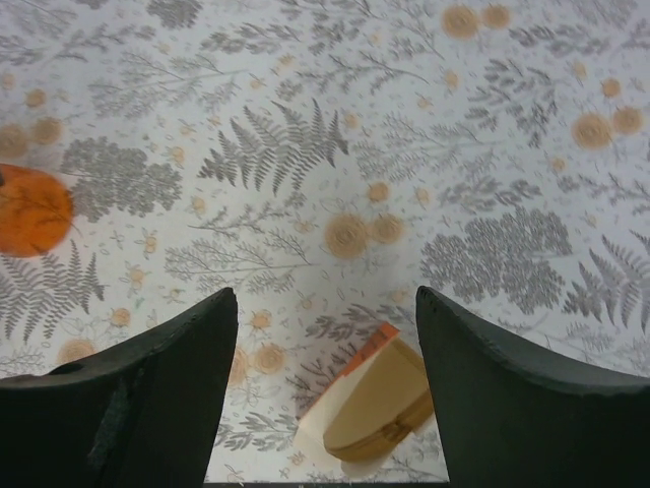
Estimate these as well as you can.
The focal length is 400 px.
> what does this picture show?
it shows a gripper's view of a leaf-patterned surface with a tan, white and orange item between the fingers and a rounded orange object off to the left.
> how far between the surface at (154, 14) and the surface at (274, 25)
about 132 mm
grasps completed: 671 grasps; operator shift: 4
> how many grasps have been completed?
671 grasps
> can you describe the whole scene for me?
two dark gripper fingers reach in from the bottom over a pale surface printed with grey ferns, leafy sprigs and tan dots. between the fingers is a small tan, white and orange item. a rounded orange object is partly cut off at the left edge.
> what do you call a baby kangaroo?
a baby kangaroo is called a joey.
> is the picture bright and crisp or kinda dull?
it's kinda dull and a bit soft, with dim, uneven lighting.
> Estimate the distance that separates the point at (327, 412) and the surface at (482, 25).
about 435 mm
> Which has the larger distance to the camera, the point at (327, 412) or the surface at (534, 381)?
the point at (327, 412)
